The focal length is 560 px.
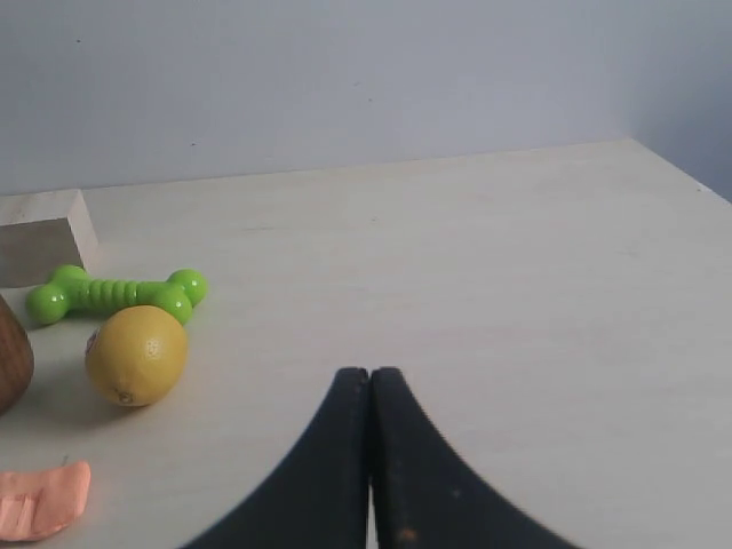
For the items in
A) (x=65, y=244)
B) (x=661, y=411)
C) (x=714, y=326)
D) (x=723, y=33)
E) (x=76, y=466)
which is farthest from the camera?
(x=723, y=33)

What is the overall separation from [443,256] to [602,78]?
336 mm

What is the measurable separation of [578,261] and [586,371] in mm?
139

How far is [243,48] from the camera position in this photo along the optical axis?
0.607 meters

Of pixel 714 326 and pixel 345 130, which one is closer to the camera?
pixel 714 326

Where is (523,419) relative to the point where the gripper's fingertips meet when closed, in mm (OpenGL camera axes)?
(96, -68, -227)

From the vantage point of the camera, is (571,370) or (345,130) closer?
(571,370)

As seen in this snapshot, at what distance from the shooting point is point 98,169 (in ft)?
2.178

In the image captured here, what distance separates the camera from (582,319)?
424 mm

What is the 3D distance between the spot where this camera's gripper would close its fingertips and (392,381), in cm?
1.5

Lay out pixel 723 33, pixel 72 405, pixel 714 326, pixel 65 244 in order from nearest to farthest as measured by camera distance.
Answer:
pixel 72 405
pixel 714 326
pixel 65 244
pixel 723 33

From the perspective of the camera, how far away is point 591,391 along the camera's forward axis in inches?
14.30

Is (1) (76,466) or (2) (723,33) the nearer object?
(1) (76,466)

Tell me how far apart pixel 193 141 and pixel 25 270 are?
23.8cm

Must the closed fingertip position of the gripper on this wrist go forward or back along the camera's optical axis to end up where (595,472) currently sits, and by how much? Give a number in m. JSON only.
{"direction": "forward", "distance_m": 0.193}

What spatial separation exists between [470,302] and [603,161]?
0.329 meters

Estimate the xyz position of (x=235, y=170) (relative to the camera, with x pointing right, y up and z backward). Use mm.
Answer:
(-156, 99, -683)

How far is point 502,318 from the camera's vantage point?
430 mm

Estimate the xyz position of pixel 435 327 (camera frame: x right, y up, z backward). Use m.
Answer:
(0.054, -0.057, -0.425)

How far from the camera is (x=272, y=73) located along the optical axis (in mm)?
625

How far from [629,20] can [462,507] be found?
2.285 feet

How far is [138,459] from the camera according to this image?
0.336 meters

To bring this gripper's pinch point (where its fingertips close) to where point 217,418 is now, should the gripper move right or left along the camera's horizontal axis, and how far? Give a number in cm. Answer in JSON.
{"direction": "left", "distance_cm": 9.5}

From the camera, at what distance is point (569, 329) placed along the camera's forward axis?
415mm

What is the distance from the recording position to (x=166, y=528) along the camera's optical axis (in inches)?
11.68

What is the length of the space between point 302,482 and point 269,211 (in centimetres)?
54.3

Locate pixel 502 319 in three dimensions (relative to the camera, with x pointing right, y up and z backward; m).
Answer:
(0.105, -0.051, -0.429)
